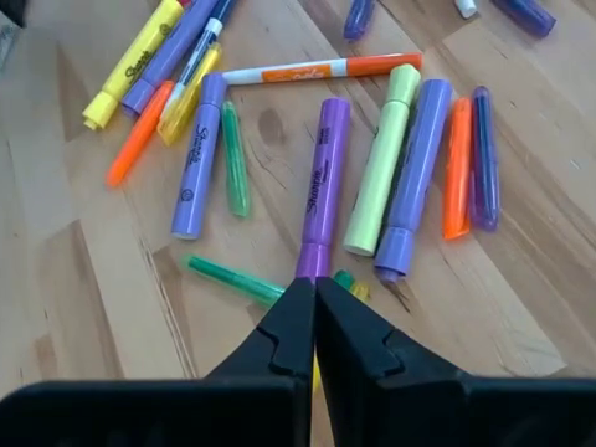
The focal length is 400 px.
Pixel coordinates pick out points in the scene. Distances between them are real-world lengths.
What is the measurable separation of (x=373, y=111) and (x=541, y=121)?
9.5cm

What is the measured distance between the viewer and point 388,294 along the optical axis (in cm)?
22.4

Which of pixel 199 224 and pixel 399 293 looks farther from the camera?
pixel 199 224

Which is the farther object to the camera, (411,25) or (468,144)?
(411,25)

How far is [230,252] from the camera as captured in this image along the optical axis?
25.2cm

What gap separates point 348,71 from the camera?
266 mm

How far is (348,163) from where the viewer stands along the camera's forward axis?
252 mm

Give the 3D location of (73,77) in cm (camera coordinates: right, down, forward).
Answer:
(-19.1, -12.5, 33.3)

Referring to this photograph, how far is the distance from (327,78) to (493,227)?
14.2 cm

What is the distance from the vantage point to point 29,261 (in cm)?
28.4

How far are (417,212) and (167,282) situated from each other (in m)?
0.16

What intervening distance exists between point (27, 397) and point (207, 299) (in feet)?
0.71

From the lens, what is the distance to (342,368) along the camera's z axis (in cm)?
7.5

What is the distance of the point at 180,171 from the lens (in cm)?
27.8

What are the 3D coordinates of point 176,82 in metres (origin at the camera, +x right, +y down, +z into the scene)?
(-0.089, -0.104, 0.292)

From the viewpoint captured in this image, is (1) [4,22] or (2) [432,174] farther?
(1) [4,22]

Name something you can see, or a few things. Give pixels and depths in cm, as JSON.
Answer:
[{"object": "thin green pen", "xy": [234, 279], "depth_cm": 23.9}, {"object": "purple marker", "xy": [322, 186], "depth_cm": 23.5}, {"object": "pale yellow-green highlighter", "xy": [383, 162], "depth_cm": 23.1}]

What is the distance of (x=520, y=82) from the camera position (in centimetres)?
24.4
